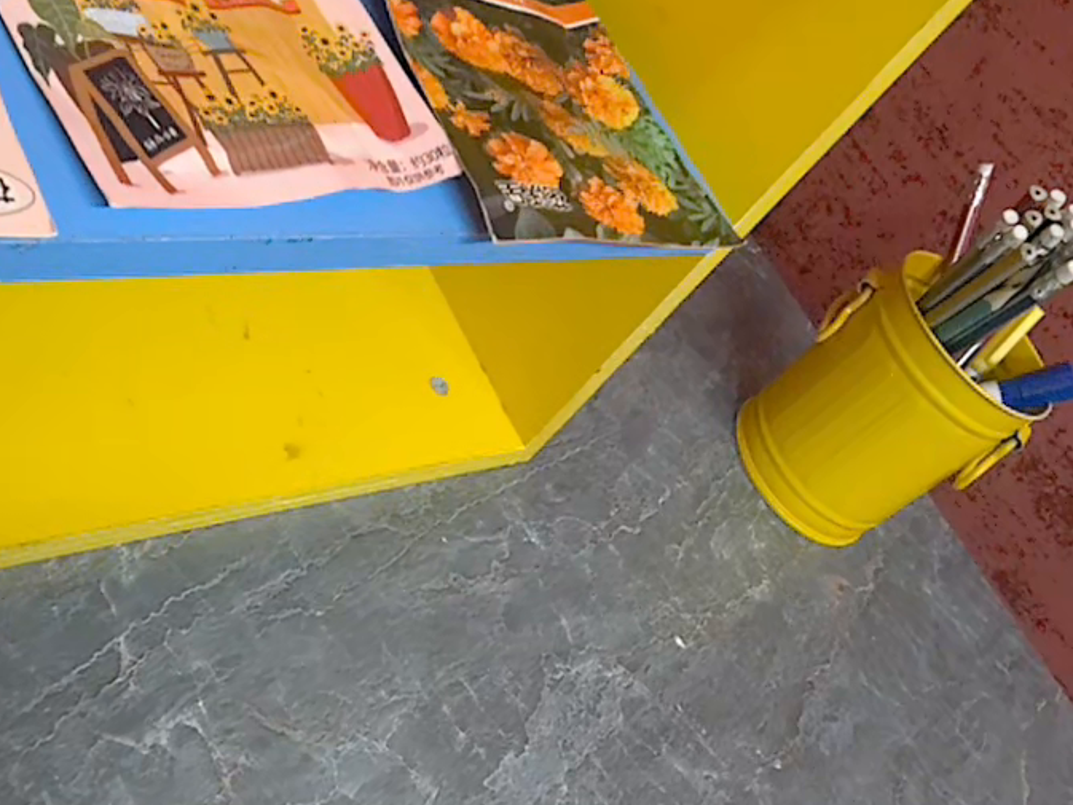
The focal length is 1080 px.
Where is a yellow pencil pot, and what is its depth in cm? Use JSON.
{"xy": [869, 424], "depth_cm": 52.0}
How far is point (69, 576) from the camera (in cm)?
35.2
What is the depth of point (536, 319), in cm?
45.6
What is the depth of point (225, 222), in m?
0.257
